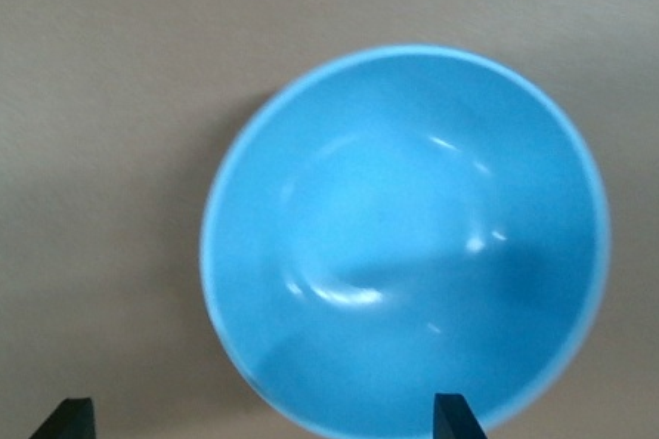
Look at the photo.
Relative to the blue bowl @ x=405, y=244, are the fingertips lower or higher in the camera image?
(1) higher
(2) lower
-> 2
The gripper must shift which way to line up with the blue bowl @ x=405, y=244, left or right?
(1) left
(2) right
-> 2
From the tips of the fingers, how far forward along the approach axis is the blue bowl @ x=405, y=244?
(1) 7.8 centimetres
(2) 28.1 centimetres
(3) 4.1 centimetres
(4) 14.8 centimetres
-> 1
